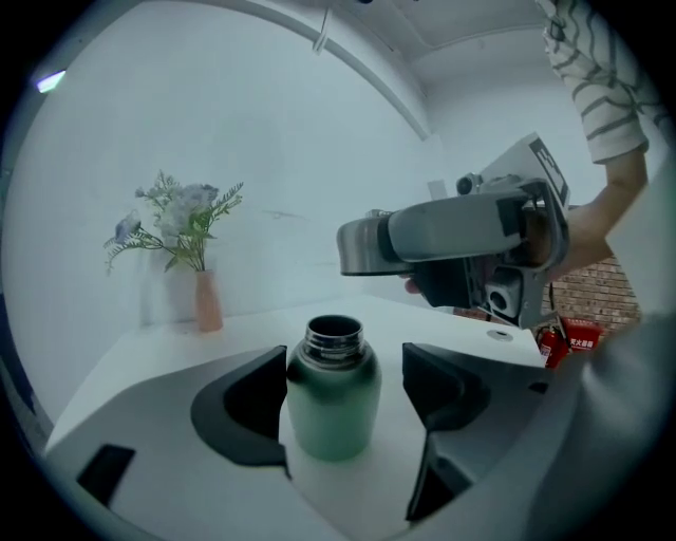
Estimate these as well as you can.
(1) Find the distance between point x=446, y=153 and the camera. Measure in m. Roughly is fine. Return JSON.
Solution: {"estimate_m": 1.20}
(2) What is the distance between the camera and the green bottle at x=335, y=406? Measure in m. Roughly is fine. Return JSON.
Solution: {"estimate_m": 0.08}
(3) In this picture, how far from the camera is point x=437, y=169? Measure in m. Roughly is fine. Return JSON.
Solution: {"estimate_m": 1.19}
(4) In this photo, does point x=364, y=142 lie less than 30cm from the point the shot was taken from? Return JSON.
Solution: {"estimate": false}
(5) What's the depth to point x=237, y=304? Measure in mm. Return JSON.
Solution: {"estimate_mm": 381}
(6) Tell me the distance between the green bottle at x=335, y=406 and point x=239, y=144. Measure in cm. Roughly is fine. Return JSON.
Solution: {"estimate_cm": 58}
